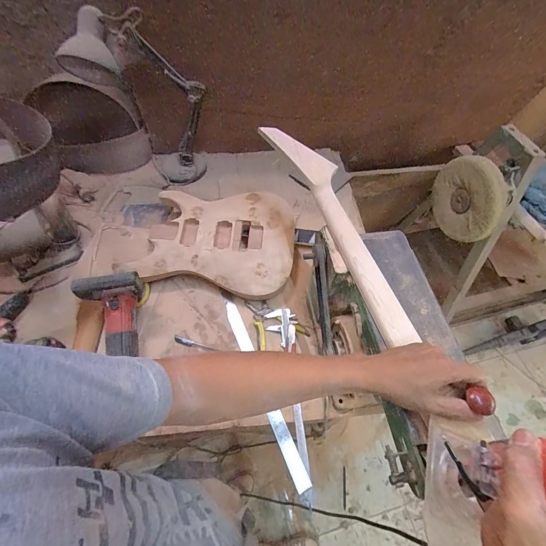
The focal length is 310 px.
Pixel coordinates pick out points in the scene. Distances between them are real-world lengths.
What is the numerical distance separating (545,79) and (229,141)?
1062 millimetres

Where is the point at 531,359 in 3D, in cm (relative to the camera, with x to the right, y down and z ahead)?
(120.8, 40.5, 143.6)

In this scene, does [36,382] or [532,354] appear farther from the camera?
[532,354]

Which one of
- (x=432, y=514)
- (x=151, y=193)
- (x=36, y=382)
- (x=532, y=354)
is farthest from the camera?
(x=532, y=354)

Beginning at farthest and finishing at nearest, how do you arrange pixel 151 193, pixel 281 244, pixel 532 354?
1. pixel 532 354
2. pixel 151 193
3. pixel 281 244

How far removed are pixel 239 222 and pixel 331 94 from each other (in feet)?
1.80

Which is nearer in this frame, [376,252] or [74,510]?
[74,510]

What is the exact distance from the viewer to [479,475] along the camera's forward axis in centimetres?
26.9

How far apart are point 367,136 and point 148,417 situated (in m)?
1.15

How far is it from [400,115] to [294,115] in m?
0.37

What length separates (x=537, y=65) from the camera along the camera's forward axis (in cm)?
95.8

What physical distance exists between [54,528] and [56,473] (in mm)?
31

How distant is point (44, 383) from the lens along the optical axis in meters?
0.23

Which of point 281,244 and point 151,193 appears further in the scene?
point 151,193

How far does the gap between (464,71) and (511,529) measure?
1139 mm

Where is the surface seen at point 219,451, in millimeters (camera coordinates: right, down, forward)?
(-206, 681, 1175)

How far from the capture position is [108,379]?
26.8cm

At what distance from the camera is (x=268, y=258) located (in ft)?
2.54

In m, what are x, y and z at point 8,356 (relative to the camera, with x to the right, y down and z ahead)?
(-0.191, 0.061, 0.222)

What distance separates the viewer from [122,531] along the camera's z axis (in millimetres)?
233

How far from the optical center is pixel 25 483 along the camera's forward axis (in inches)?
7.13

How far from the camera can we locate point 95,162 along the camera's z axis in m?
1.04

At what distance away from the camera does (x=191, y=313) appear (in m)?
0.76
